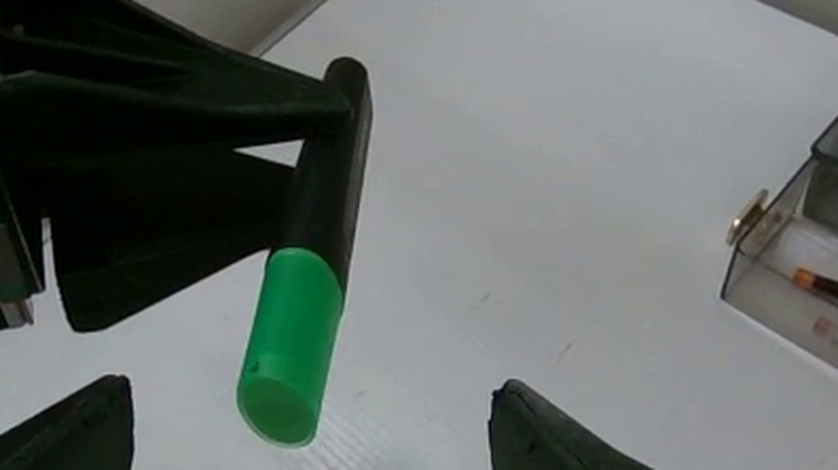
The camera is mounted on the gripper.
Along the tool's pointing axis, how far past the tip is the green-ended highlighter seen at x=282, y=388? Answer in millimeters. About 6 mm along the axis.
